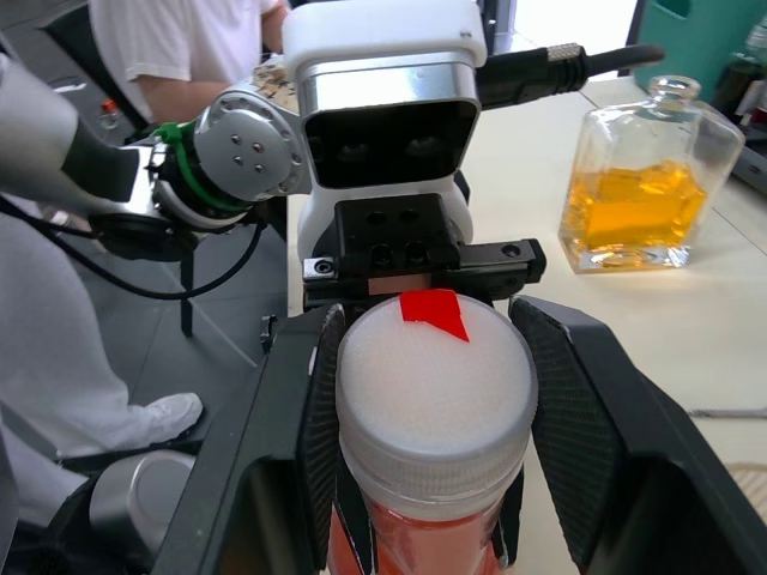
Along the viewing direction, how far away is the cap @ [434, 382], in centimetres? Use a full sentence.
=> The camera sees the cap @ [434, 382] at a depth of 8.4 centimetres.
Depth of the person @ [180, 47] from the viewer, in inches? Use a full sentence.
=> The estimated depth of the person @ [180, 47] from the camera is 32.7 inches.
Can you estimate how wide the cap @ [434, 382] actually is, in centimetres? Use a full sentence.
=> The real width of the cap @ [434, 382] is roughly 3.4 centimetres.
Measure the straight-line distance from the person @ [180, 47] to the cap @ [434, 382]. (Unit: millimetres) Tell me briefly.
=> Straight-line distance, the person @ [180, 47] to the cap @ [434, 382]: 942 millimetres.
